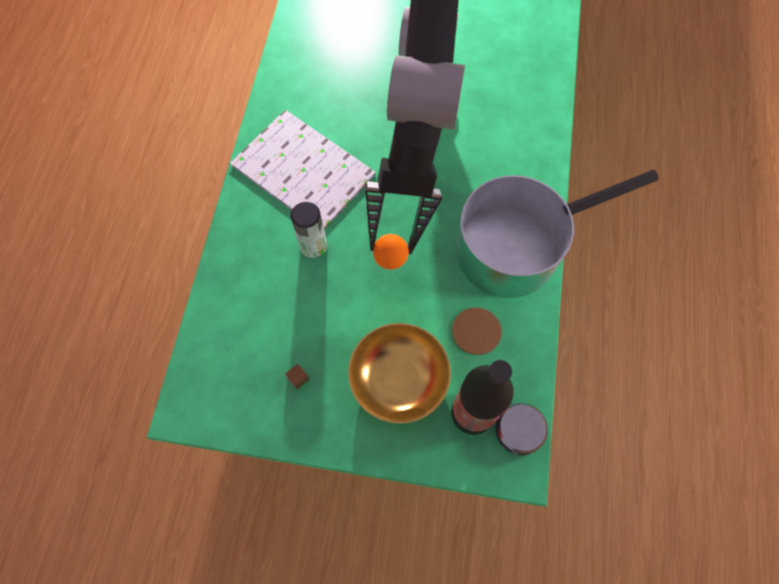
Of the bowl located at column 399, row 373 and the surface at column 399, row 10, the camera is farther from the surface at column 399, row 10.
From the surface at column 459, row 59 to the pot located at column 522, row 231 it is forty-four centimetres.
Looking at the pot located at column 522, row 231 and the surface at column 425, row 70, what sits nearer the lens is the surface at column 425, row 70.
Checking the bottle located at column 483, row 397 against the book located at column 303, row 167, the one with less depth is the bottle.
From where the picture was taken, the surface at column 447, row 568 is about one hundred sixty-one centimetres away.
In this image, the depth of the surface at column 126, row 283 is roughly one hundred ninety centimetres.
